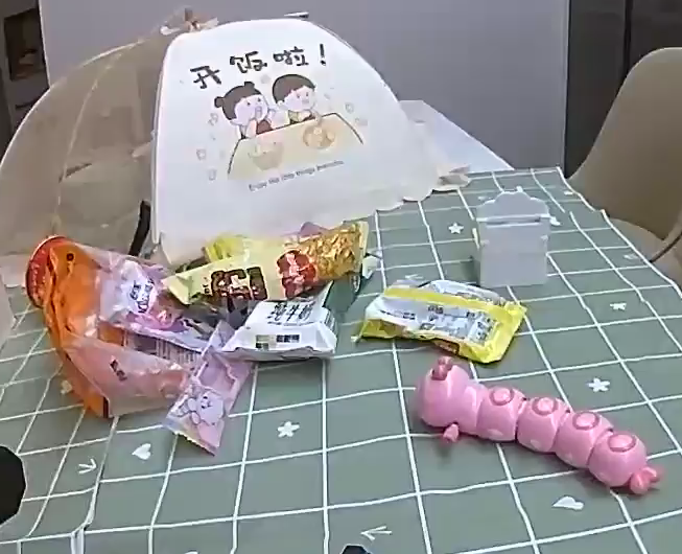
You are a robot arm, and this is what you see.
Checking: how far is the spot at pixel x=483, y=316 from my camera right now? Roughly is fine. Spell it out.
Forty-four centimetres.
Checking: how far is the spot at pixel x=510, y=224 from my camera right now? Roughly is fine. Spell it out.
Forty-nine centimetres.
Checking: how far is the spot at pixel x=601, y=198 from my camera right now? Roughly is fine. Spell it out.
One hundred forty-nine centimetres.
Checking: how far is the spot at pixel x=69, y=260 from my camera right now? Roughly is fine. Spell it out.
Forty-eight centimetres.
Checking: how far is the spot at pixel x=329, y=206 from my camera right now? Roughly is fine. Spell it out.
Seventy centimetres.
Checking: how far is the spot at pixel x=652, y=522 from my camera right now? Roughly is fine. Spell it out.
Twenty-seven centimetres.
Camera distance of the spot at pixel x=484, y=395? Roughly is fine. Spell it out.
Thirty-four centimetres.
